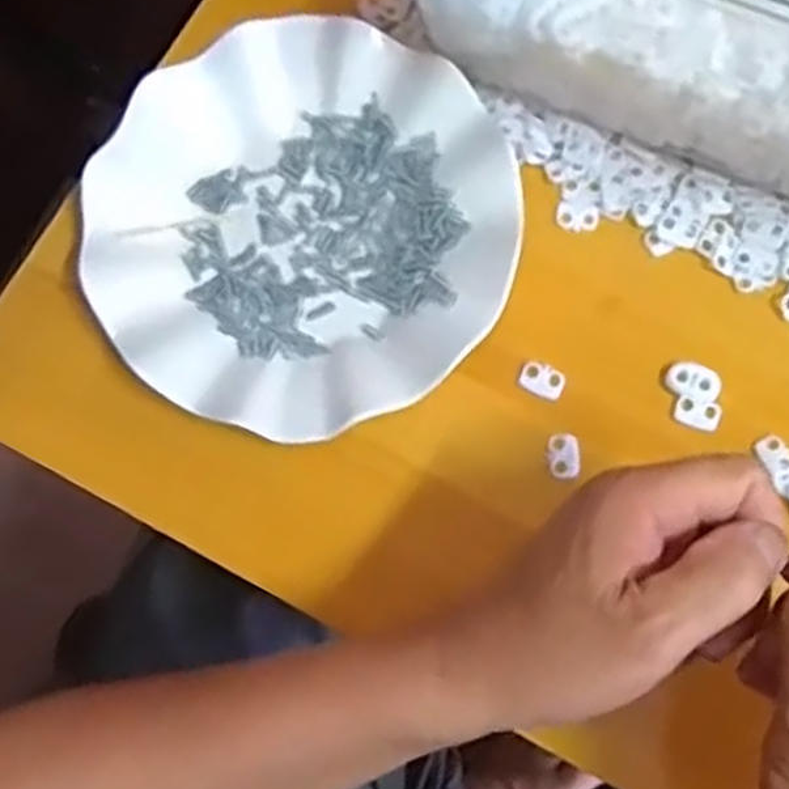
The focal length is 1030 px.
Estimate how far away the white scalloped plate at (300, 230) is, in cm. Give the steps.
Endpoints: (80, 230), (524, 230)
Real span ≈ 19.2 cm
Span in the image = 524 - 80 = 444 px
Distance = focal length * real span / span in the image = 1030 * 19.2 / 444 = 44.5 cm
